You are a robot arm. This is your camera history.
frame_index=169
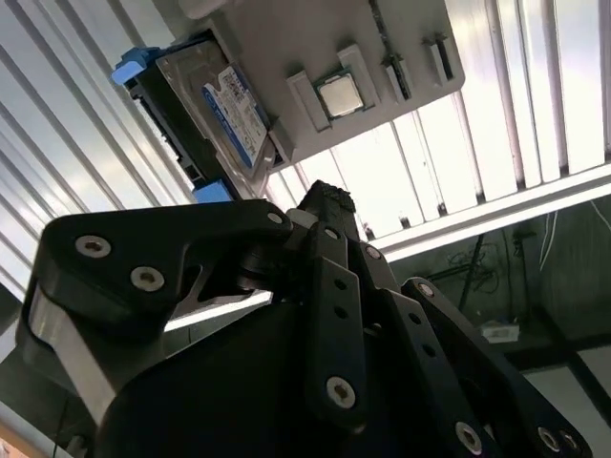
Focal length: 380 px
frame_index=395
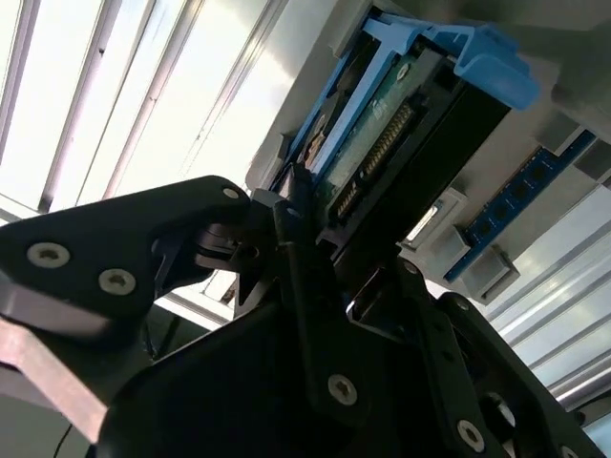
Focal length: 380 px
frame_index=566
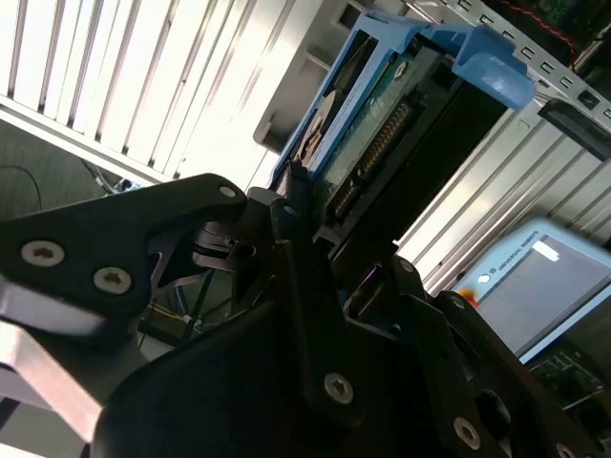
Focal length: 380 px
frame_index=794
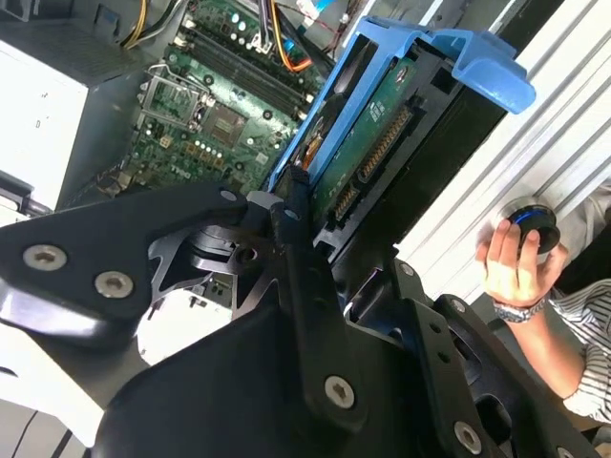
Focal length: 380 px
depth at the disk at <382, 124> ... 120 mm.
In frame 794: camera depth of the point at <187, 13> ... 388 mm.
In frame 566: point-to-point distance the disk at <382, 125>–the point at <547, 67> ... 278 mm.
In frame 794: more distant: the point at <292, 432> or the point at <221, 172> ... The point at <221, 172>.
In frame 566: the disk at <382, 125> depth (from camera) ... 117 mm.
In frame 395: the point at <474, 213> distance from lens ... 267 mm.
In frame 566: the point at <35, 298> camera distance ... 60 mm.
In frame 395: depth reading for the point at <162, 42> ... 226 mm.
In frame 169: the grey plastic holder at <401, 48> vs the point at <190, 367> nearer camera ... The point at <190, 367>.
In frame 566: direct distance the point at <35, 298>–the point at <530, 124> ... 584 mm.
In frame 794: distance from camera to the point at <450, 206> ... 512 mm.
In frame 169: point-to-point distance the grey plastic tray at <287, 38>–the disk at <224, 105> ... 104 mm.
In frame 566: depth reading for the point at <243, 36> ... 464 mm.
